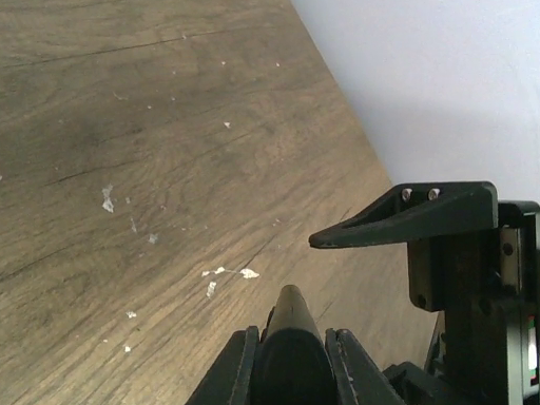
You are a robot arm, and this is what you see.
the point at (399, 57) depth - 27.2 in
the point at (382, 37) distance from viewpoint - 27.2 in
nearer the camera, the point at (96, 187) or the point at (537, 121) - the point at (96, 187)
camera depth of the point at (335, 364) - 3.0 in
